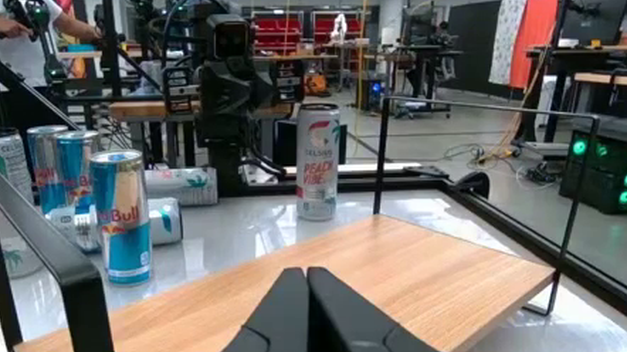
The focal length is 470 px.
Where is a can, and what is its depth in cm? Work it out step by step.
Pixel: (319, 114)
Opposite edges: (297, 161), (338, 161)
Size in the image = 338 - 297 = 41 px
True size ≈ 5.6 cm
Depth = focal length × true size / size in the image = 470 × 5.6 / 41 = 64.2 cm
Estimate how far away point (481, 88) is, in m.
3.942
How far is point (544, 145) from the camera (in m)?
3.834
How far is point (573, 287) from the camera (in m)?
0.459
